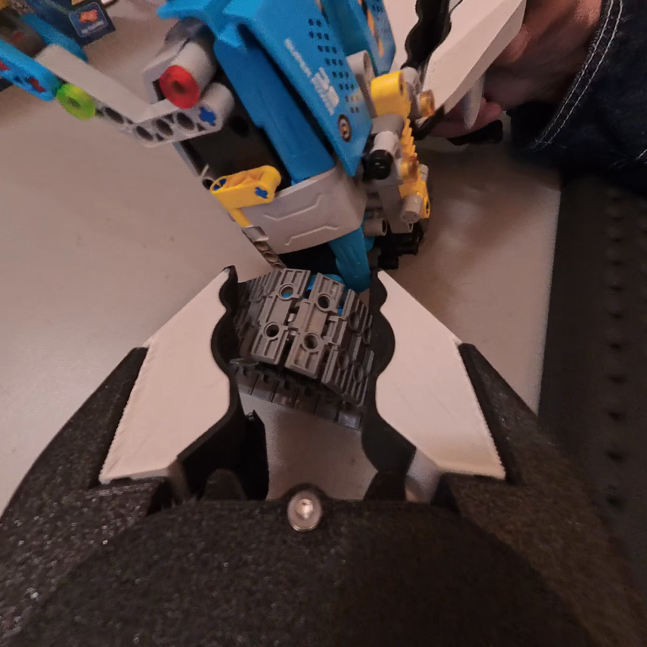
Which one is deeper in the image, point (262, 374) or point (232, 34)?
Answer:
point (262, 374)
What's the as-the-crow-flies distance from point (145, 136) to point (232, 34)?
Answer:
4.0 centimeters
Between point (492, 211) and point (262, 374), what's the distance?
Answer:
22.7 centimeters
